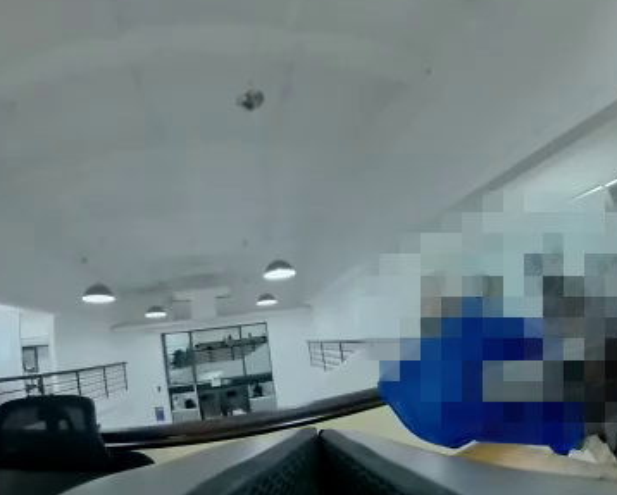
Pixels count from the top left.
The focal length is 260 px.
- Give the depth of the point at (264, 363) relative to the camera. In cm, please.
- Roughly 608.7 cm.
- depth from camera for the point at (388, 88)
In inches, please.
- Roughly 102.6 in.
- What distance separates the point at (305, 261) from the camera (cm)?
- Roughly 565.4 cm.
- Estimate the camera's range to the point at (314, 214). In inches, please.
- Roughly 174.5 in.
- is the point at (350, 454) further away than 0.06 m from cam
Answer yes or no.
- Yes.
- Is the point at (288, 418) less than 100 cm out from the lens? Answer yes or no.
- Yes.
